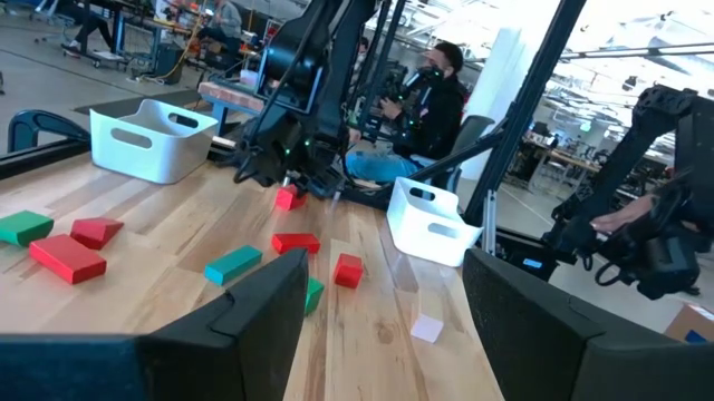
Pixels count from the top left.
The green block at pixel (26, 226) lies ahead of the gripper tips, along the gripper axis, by 21 centimetres.
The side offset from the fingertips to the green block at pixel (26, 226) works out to 33 centimetres to the left.
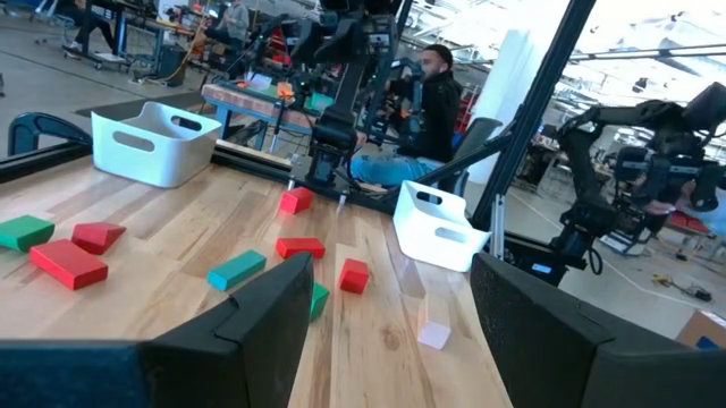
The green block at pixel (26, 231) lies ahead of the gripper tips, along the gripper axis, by 21 centimetres.
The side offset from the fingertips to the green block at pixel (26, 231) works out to 33 centimetres to the left.
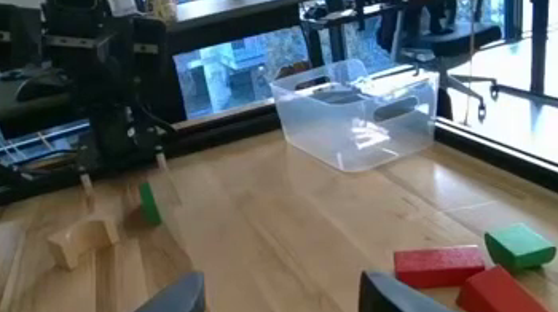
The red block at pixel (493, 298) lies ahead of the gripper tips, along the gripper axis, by 19 centimetres.
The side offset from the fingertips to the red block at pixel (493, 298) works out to 15 centimetres to the right.
